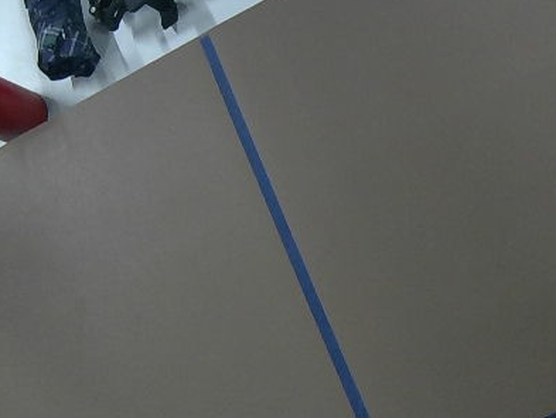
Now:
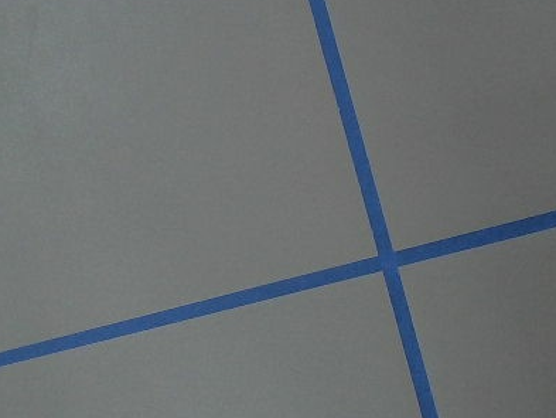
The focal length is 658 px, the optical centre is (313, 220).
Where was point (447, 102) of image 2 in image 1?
[418, 341]
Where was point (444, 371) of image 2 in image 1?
out of view
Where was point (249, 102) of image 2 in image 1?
[258, 357]
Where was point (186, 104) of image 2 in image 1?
[207, 364]
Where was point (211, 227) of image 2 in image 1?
out of view
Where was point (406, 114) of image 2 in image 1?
[386, 354]
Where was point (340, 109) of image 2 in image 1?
[331, 356]
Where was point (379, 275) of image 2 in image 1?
out of view
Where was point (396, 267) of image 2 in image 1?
out of view
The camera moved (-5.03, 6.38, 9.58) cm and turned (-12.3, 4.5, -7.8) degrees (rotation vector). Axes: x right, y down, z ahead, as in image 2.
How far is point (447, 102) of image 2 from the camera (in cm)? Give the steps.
Match in image 1: (418, 341)
Lens distortion: small
Without the rotation = (418, 341) rotated by (12.3, -4.5, 7.8) degrees = (357, 208)
Parallax in y = 208 - 102 = 106 px
Pixels from centre = 208 - 220 = -12 px
Depth = (focal length * move down - pixels from centre * move ahead) / parallax = (658 * 6.38 - (-12) * 9.58) / 106 = (4198.04 - (-114.96)) / 106 = 4313 / 106 = 40.7 cm
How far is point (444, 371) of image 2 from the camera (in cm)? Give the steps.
Match in image 1: out of view, so can't triangulate
Estimated depth ~ 42.0 cm
